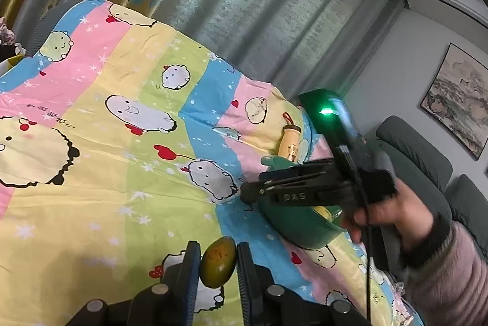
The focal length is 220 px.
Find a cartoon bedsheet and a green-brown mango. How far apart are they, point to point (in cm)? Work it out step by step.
Cartoon bedsheet: pixel (79, 193), depth ≈ 18.4 cm
Green-brown mango: pixel (219, 261), depth ≈ 10.7 cm
Offset in the image plane ≈ 14.6 cm
Depth offset = 18.4 - 10.7 = 7.7 cm
Total distance = √(offset in the image plane² + depth offset²) = √(14.6² + 7.7²) = 16.5 cm
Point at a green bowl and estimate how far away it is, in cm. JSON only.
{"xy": [298, 225], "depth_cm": 31.2}
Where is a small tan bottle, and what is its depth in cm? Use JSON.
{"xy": [289, 140], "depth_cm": 69.7}
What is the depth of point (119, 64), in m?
0.418
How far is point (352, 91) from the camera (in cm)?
133.7
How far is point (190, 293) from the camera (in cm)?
8.1
